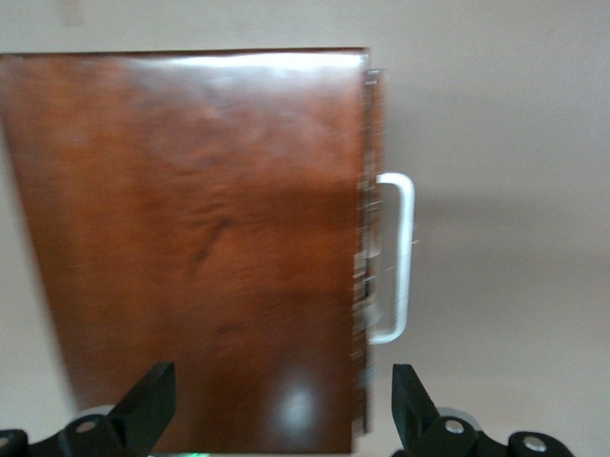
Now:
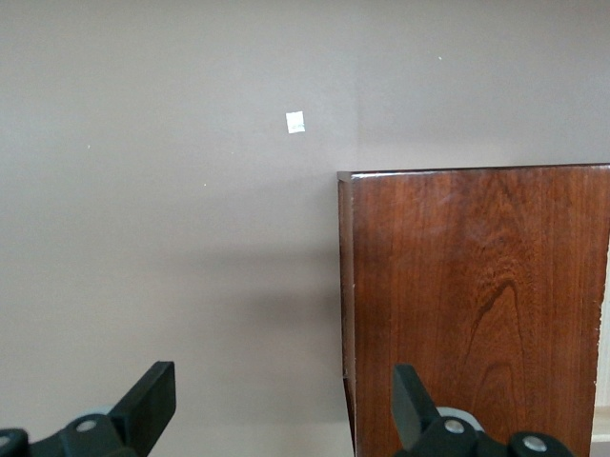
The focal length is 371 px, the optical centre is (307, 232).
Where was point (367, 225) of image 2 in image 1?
[20, 134]
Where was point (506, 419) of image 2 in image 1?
[249, 392]
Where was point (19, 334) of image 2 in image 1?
out of view
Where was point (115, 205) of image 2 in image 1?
out of view
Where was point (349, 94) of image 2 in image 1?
out of view
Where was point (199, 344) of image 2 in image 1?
[4, 288]
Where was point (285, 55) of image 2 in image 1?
out of view
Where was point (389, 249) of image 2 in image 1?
[57, 170]
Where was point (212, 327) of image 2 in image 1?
[15, 269]
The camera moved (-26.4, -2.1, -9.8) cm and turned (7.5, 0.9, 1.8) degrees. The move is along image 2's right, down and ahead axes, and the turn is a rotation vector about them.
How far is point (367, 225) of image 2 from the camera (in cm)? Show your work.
In image 1: (20, 134)
Lens distortion: small
With the camera's turn undone = (20, 134) rotated by (-7.5, -0.9, -1.8) degrees = (15, 193)
Parallax in x = 15 - 367 = -352 px
Pixels from centre = 15 - 307 = -292 px
Depth = (focal length * move right - pixels from centre * move ahead) / parallax = (371 * (-26.4) - (-292) * (-9.8)) / (-352) = (-9794.4 - 2861.6) / (-352) = -12656 / (-352) = 36.0 cm
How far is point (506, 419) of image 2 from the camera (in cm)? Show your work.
In image 1: (249, 392)
Lens distortion: small
With the camera's turn undone = (249, 392) rotated by (-7.5, -0.9, -1.8) degrees = (245, 456)
Parallax in x = 245 - 506 = -261 px
Pixels from centre = 245 - 307 = -62 px
Depth = (focal length * move right - pixels from centre * move ahead) / parallax = (371 * (-26.4) - (-62) * (-9.8)) / (-261) = (-9794.4 - 607.6) / (-261) = -10402 / (-261) = 39.9 cm
